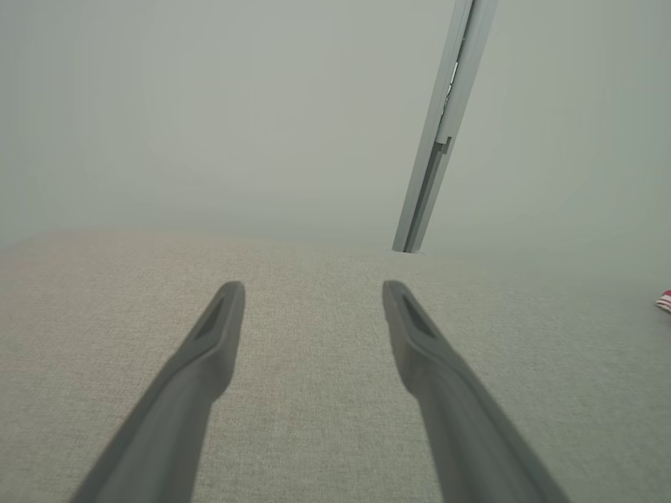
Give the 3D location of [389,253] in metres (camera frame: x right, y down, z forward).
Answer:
(0.074, 0.002, 0.483)

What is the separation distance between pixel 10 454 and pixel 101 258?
0.754 feet

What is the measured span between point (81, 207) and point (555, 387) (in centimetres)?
86.8

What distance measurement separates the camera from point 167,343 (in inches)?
10.16

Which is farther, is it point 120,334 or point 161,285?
point 161,285

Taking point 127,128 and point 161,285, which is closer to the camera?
point 161,285

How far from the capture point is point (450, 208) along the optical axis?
80.2cm

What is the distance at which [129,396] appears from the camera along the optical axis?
213 millimetres

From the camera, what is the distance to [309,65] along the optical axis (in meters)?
0.642

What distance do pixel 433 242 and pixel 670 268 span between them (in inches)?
26.53

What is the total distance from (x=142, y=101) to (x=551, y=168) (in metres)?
0.850

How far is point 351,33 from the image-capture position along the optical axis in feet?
2.053

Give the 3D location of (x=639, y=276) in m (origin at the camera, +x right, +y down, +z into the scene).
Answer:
(0.805, 0.067, 0.927)

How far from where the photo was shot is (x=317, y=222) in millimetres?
782

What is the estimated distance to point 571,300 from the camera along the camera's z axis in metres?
0.435

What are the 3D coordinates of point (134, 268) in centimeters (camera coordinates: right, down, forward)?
(-20.9, 1.8, 35.0)

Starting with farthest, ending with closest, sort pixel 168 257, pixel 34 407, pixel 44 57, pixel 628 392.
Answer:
pixel 44 57 → pixel 168 257 → pixel 628 392 → pixel 34 407

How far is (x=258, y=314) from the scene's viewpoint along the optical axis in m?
0.307

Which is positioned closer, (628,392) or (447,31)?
(628,392)

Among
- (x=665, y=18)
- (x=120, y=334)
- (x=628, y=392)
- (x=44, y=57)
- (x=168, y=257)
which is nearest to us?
(x=120, y=334)

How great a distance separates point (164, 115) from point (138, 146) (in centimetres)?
8.3

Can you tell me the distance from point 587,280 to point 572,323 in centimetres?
17.8

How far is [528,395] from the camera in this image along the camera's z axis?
10.66 inches
